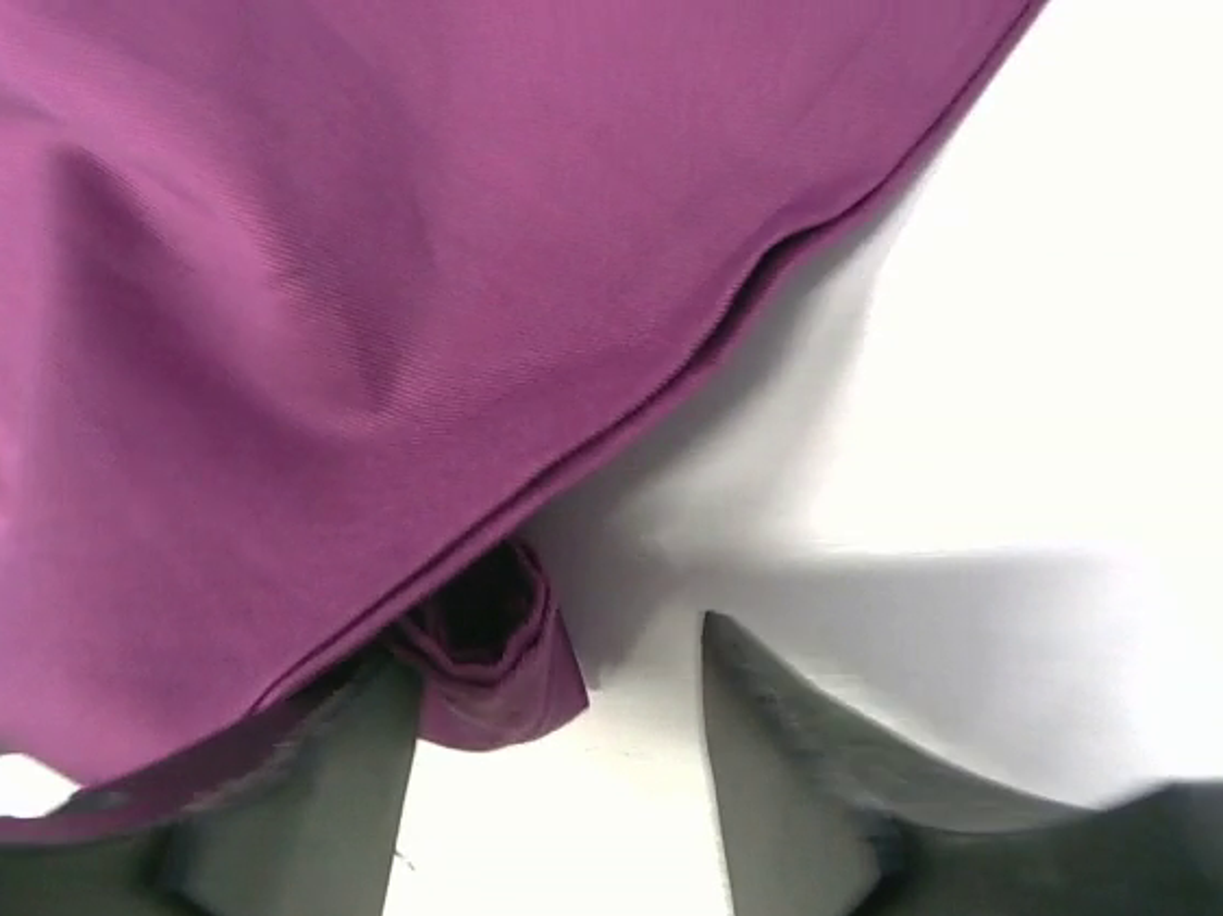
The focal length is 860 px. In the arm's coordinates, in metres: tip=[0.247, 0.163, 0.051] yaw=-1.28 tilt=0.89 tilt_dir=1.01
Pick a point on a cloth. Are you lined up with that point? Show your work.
Cloth: pixel (277, 292)
Spot straight below the gripper: (644, 600)
Gap right in the picture ≈ -0.040 m
Gap up in the picture ≈ 0.059 m
Picture right, in the arm's axes = (cos(yaw), sin(yaw)) = (cos(-1.28), sin(-1.28)) = (0.287, -0.958)
Picture up, in the arm's axes = (-sin(yaw), cos(yaw)) = (0.958, 0.287)
Move = gap right × picture right + gap up × picture up = -0.040 × (0.287, -0.958) + 0.059 × (0.958, 0.287) = (0.045, 0.055) m
Goal = tip + move = (0.247, 0.163) + (0.045, 0.055) = (0.292, 0.218) m
Length of the move = √(0.045² + 0.055²) = 0.071 m
Lined up (within 0.02 m)? 0.071 ≥ 0.02, so no
